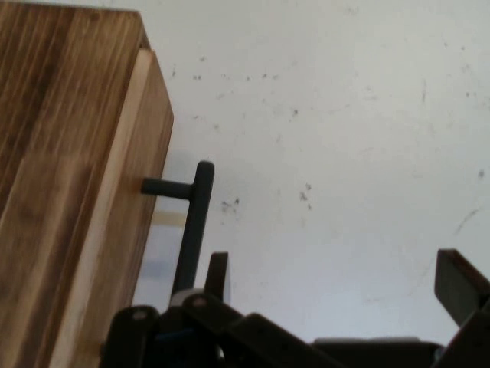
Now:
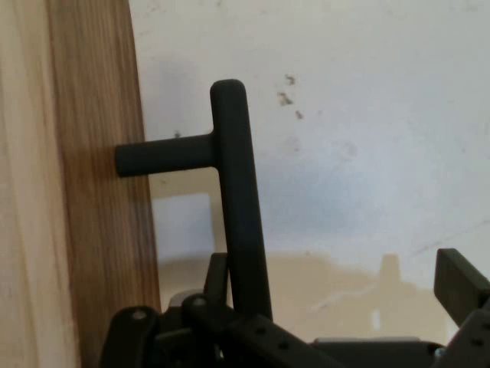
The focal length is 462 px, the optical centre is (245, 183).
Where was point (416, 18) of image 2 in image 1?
[385, 172]
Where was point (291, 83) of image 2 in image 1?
[308, 188]
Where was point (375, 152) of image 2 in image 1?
[348, 238]
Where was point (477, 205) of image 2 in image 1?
[402, 283]
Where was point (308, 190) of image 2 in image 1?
[305, 249]
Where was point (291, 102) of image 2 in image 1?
[306, 199]
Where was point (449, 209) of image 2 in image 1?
[385, 281]
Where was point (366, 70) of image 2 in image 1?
[352, 193]
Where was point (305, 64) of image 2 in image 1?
[319, 181]
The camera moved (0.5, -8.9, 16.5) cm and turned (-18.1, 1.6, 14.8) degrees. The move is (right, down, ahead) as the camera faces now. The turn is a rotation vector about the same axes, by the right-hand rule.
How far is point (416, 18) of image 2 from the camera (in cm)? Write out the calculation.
Same point in image 1: (385, 172)
Lens distortion: small
Corrected for the turn = (385, 172) rotated by (18.1, -1.6, -14.8) degrees = (353, -15)
Parallax in x = 353 - 416 = -63 px
Pixels from centre = 353 - 245 = 108 px
Depth = (focal length * move right - pixels from centre * move ahead) / parallax = (462 * 0.5 - 108 * 16.5) / (-63) = (231 - 1782) / (-63) = -1551 / (-63) = 24.6 cm
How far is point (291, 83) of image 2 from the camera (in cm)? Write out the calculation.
Same point in image 1: (308, 188)
Lens distortion: small
Corrected for the turn = (308, 188) rotated by (18.1, -1.6, -14.8) degrees = (278, 24)
Parallax in y = 24 - 83 = -59 px
Pixels from centre = 24 - 183 = -159 px
Depth = (focal length * move down - pixels from centre * move ahead) / parallax = (462 * (-8.9) - (-159) * 16.5) / (-59) = (-4111.8 - (-2623.5)) / (-59) = -1488.3 / (-59) = 25.2 cm
